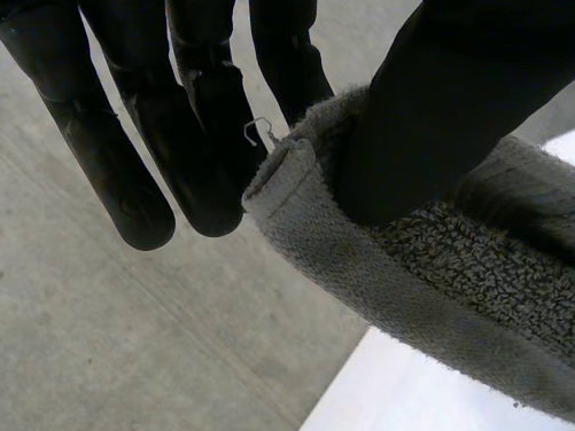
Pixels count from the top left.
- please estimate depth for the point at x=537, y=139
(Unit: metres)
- Looks like 1.161 m.
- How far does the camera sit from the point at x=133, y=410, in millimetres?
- Maybe 620 mm.
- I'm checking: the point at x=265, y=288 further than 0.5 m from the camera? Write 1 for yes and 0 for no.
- 1
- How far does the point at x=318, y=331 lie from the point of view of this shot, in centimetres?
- About 77.2 cm from the camera.
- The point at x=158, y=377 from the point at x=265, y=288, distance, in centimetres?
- Looks like 22.1 cm.
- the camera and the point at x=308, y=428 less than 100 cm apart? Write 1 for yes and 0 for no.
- 1
